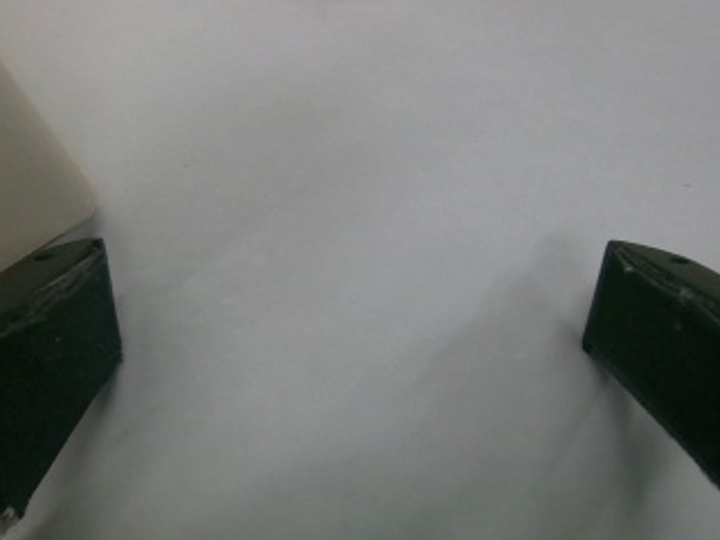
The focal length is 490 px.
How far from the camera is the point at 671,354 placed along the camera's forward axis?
0.076 metres

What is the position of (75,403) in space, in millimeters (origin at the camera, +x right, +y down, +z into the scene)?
(-48, 23, 78)

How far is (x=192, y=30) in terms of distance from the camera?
0.138m

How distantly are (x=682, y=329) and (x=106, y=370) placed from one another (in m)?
0.094

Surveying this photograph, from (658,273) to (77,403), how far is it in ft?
0.318

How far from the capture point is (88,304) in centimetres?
8.0

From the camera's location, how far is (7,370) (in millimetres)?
60

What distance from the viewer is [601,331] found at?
3.74 inches

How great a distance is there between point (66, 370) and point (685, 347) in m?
0.094

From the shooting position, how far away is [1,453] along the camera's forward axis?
0.061 m

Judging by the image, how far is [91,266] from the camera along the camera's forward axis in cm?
8.1

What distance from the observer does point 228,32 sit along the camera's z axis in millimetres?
139

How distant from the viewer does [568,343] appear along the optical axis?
12.2 cm

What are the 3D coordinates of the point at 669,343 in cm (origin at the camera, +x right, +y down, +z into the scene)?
(4.6, 1.1, 7.6)

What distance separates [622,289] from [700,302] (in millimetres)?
16

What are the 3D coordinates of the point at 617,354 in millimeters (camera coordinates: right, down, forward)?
(45, 15, 90)
